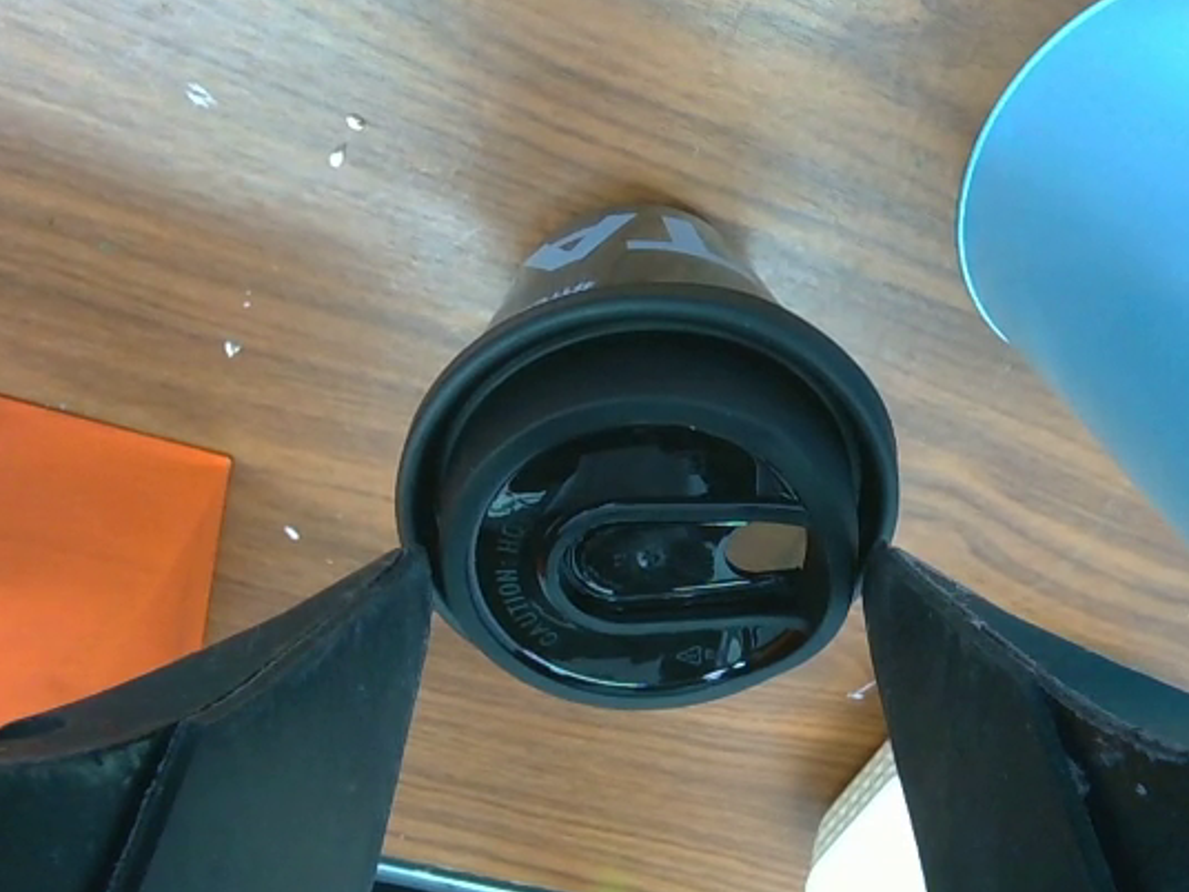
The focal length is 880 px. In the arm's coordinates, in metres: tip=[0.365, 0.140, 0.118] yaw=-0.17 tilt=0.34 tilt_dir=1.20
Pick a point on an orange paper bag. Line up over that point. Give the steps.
Orange paper bag: at (69, 526)
Going straight down, the gripper lands at: (643, 553)
Offset right in the picture ≈ -0.141 m
Offset up in the picture ≈ -0.035 m (measured parallel to the ground, though from here the point appears above the landing spot)
Picture right, in the arm's axes = (cos(yaw), sin(yaw)) = (cos(-0.17), sin(-0.17)) = (0.986, -0.169)
Picture up, in the arm's axes = (-sin(yaw), cos(yaw)) = (0.169, 0.986)
Move = offset right × picture right + offset up × picture up = -0.141 × (0.986, -0.169) + (-0.035) × (0.169, 0.986) = (-0.145, -0.011) m
New position = tip + move = (0.365, 0.140) + (-0.145, -0.011) = (0.220, 0.129) m
Distance to move = √((-0.145)² + (-0.011)²) = 0.145 m
Already lined up (within 0.02 m)? 0.145 ≥ 0.02, so no
